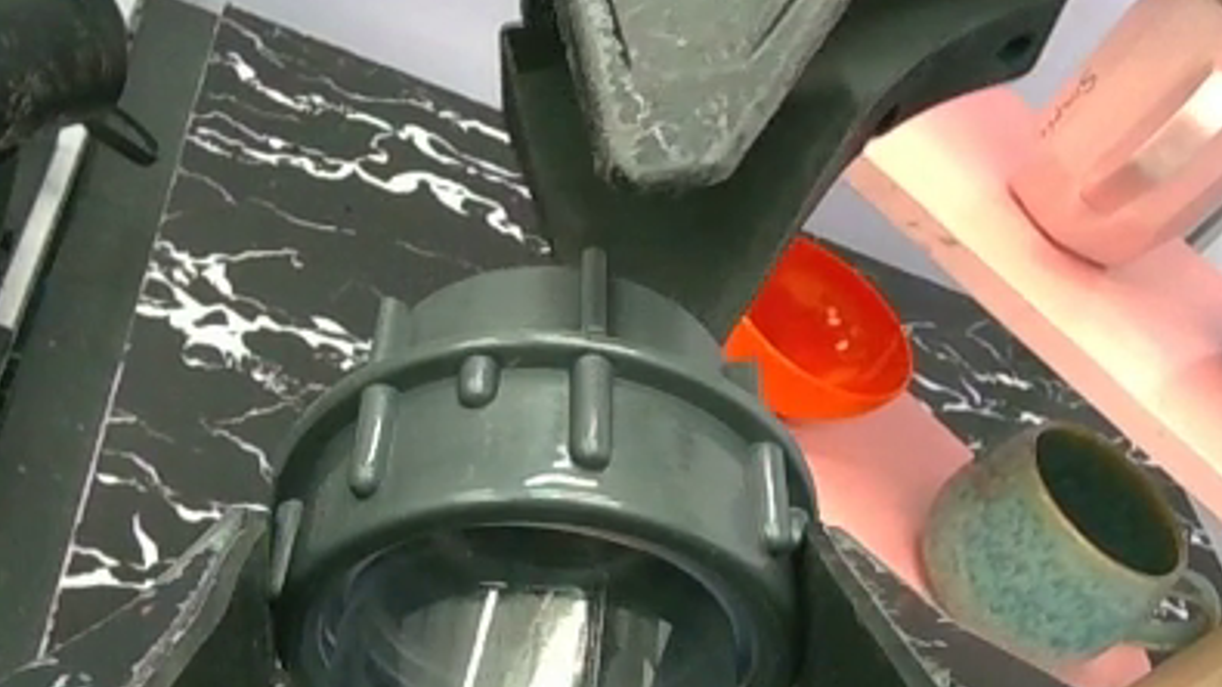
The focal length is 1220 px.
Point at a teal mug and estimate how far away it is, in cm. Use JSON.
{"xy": [1053, 546], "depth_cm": 52.7}
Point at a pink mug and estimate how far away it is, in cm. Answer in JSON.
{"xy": [1211, 72], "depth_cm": 42.9}
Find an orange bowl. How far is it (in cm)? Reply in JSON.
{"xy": [824, 341], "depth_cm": 62.5}
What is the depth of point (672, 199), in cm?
17.5
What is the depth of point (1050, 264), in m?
0.494
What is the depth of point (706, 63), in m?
0.125
